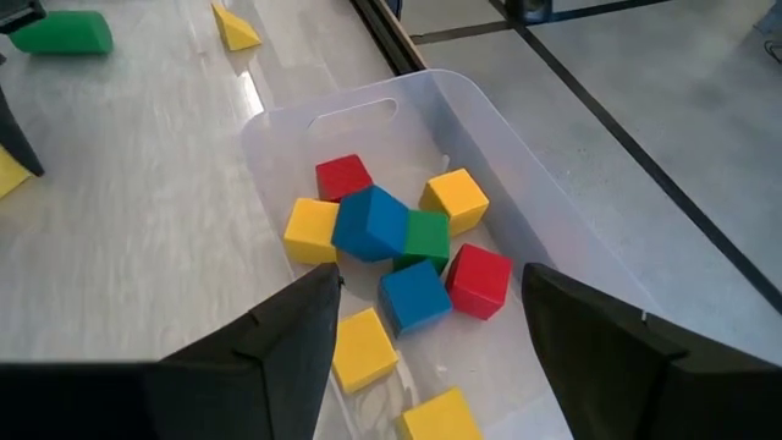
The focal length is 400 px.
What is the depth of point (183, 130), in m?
0.309
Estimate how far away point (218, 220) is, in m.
0.270
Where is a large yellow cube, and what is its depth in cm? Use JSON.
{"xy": [310, 249], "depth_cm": 23.2}
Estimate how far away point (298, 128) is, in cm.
22.8
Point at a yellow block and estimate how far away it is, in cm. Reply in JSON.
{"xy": [364, 355], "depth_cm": 19.7}
